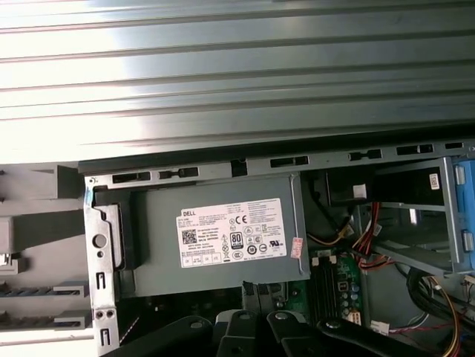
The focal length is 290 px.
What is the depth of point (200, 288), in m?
0.213
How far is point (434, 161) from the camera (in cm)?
22.7
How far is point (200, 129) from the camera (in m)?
0.378
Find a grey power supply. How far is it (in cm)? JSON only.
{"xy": [221, 234], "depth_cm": 21.5}
